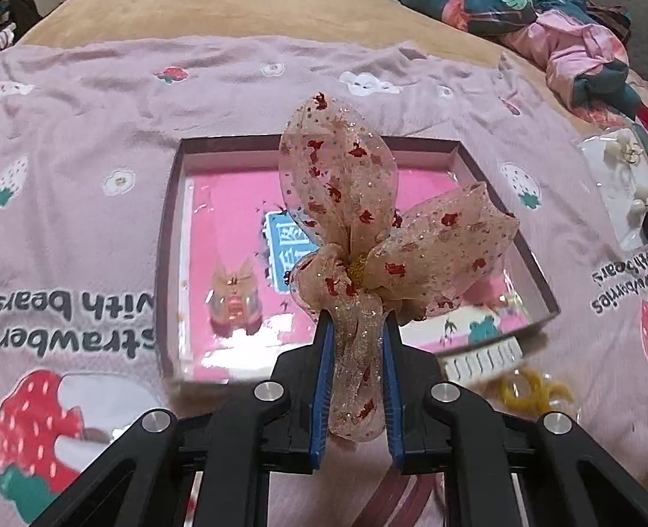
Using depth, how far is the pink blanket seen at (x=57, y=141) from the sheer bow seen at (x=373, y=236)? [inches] They're about 16.1 in apart.
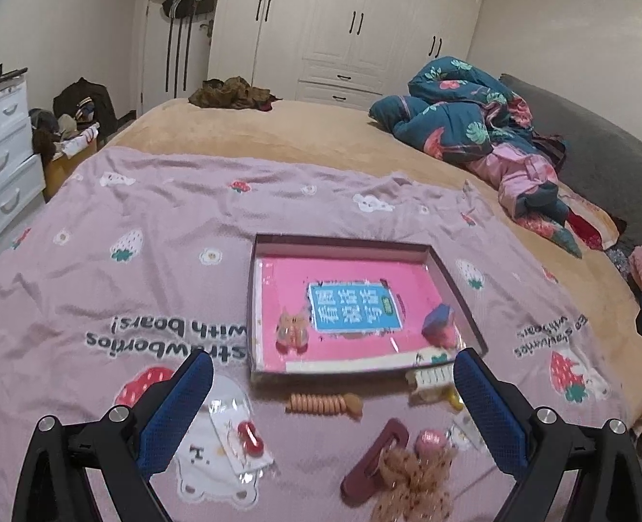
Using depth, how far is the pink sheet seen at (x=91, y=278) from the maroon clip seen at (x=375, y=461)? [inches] They're about 17.0 in apart.
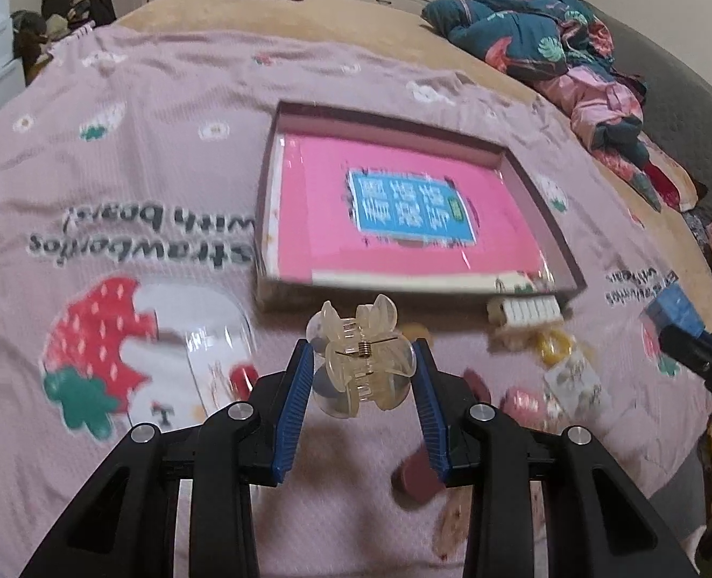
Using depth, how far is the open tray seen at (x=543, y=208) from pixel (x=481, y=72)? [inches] They're about 28.6 in apart.
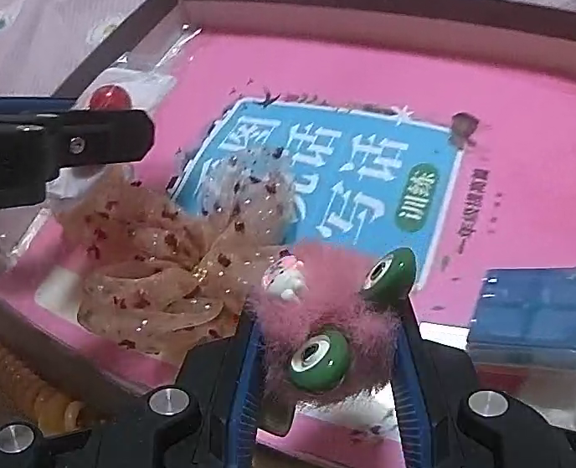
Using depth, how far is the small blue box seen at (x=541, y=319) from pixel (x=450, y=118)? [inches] They're about 5.0 in apart.
